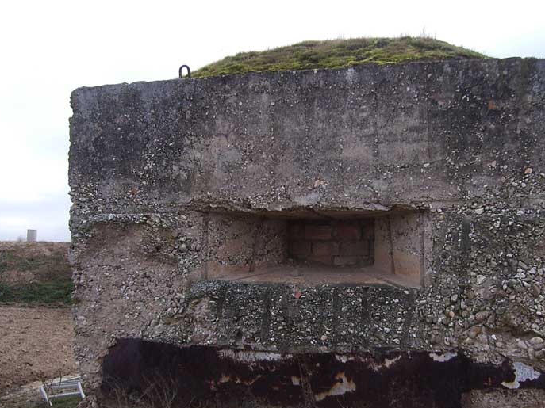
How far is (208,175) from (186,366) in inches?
58.1

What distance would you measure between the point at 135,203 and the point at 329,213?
1.57 m

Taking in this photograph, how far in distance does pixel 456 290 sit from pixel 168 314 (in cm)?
220

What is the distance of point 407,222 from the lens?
12.5 ft

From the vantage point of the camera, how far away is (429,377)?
11.0 ft

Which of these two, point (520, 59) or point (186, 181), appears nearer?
point (520, 59)

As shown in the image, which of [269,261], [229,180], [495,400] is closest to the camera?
[495,400]

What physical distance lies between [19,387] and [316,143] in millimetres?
4258

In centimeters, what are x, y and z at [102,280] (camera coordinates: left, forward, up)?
(138, 428, -63)

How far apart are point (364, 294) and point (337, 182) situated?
832 mm

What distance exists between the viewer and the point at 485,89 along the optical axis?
3.46 metres

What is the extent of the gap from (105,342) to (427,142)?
9.81 ft

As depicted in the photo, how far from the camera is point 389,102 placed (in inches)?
143

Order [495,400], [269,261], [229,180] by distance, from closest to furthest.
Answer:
[495,400]
[229,180]
[269,261]

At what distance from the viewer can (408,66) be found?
3605 mm

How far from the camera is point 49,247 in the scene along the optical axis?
1840 cm

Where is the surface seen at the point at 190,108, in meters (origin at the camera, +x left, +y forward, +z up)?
(0.63, 4.09, 0.74)

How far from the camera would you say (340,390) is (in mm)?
3513

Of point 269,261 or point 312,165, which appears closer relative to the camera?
point 312,165

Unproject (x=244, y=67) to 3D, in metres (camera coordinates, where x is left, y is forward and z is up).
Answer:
(0.24, 4.66, 1.21)

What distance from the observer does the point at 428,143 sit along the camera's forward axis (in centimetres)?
353

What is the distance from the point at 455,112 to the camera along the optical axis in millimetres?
3491
